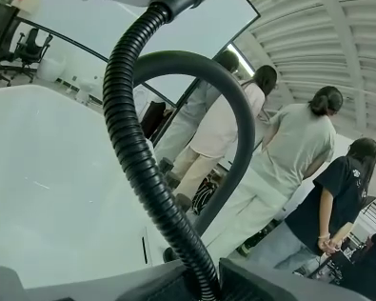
From point (319,267), how far is the hose at (140,134)? Give it in meters. Round it.
2.29 meters
What's the camera's distance to point (235,195)? Give it in meters. Round it.
0.77 meters
How far into the scene is the hose at (140,134), counting from the camera? Give it in meters. Round it.
0.06 meters
